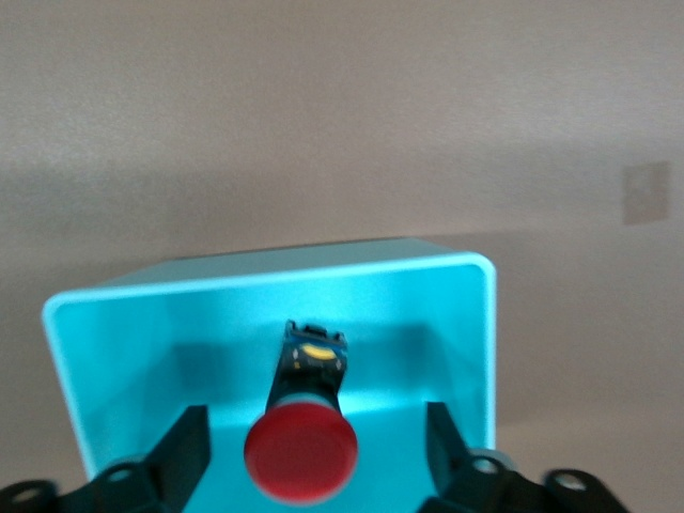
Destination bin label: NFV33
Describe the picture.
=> A black object with a round red end is in a bright blue bin on a plain beige surface, with black gripper fingers on either side.
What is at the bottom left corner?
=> It is a black gripper finger.
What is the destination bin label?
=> NFV33
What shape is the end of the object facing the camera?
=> Round, like a disc
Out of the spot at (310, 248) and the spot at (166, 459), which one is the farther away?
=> the spot at (310, 248)
